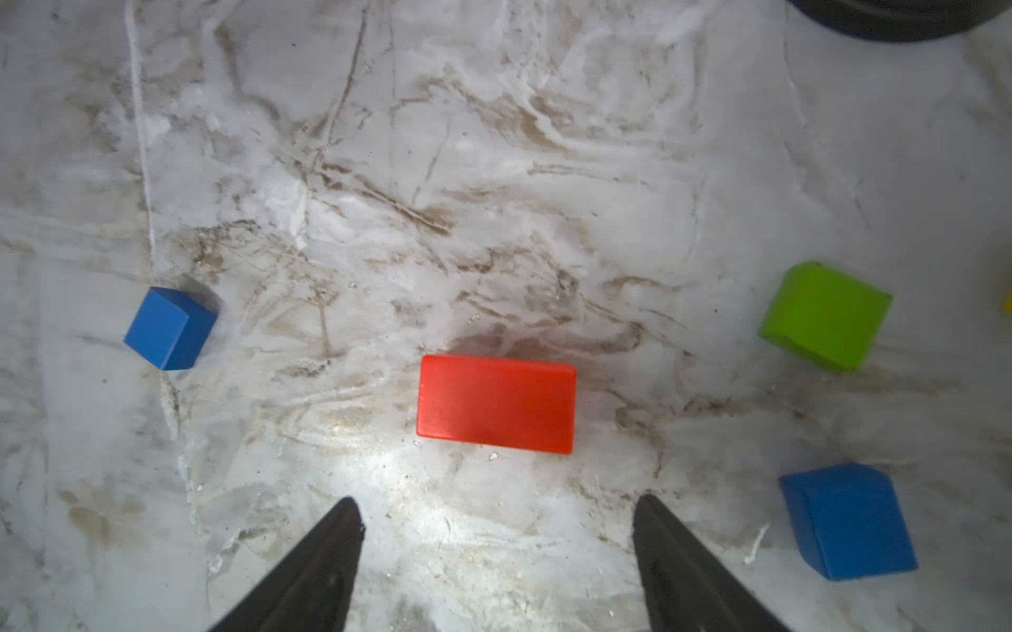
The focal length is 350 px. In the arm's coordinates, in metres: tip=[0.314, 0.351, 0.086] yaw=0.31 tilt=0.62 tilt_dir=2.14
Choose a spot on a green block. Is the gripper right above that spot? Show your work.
Green block: pixel (827, 310)
Where the gripper would land: (521, 452)
Offset right in the picture ≈ 0.117 m
Offset up in the picture ≈ 0.055 m
Picture right, in the arm's axes = (cos(yaw), sin(yaw)) = (cos(0.31), sin(0.31)) = (0.952, 0.305)
Picture up, in the arm's axes = (-sin(yaw), cos(yaw)) = (-0.305, 0.952)
Move = offset right × picture right + offset up × picture up = 0.117 × (0.952, 0.305) + 0.055 × (-0.305, 0.952) = (0.095, 0.088) m
New position = tip + move = (0.314, 0.351) + (0.095, 0.088) = (0.409, 0.439) m
Length of the move = √(0.095² + 0.088²) = 0.129 m
Lined up (within 0.02 m)? 0.129 ≥ 0.02, so no
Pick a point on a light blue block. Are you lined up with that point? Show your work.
Light blue block: pixel (174, 323)
Where the gripper would land: (521, 452)
Offset right in the picture ≈ -0.169 m
Offset up in the picture ≈ 0.057 m
Picture right, in the arm's axes = (cos(yaw), sin(yaw)) = (cos(0.31), sin(0.31)) = (0.952, 0.305)
Picture up, in the arm's axes = (-sin(yaw), cos(yaw)) = (-0.305, 0.952)
Move = offset right × picture right + offset up × picture up = -0.169 × (0.952, 0.305) + 0.057 × (-0.305, 0.952) = (-0.178, 0.003) m
New position = tip + move = (0.314, 0.351) + (-0.178, 0.003) = (0.136, 0.354) m
Length of the move = √((-0.178)² + 0.003²) = 0.178 m
Lined up (within 0.02 m)? 0.178 ≥ 0.02, so no
